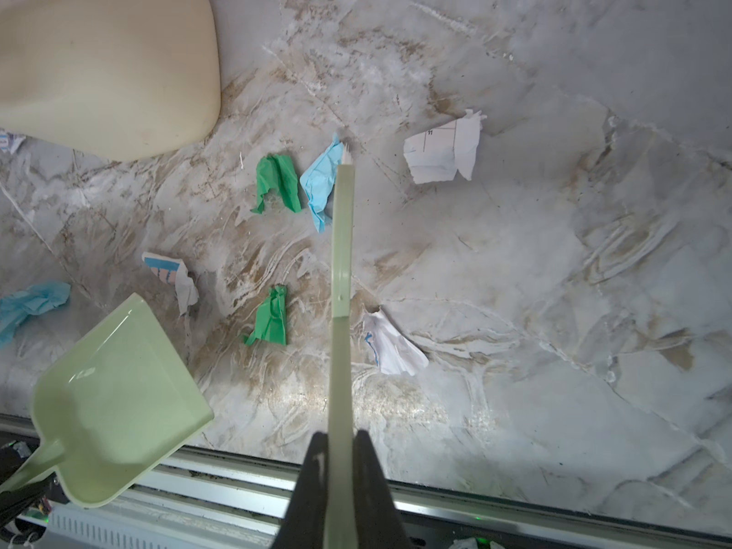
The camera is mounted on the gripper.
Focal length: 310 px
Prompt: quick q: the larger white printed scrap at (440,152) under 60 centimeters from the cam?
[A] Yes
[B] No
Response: A

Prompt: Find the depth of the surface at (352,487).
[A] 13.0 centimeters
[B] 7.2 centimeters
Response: B

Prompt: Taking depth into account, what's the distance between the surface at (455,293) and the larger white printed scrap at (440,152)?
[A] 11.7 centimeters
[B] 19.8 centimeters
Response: A

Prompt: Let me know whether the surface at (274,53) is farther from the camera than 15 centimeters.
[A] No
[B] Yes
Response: B

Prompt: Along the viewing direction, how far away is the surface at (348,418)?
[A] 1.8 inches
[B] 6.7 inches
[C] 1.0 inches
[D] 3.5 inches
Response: D

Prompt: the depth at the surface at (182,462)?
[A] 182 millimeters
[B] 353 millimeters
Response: B

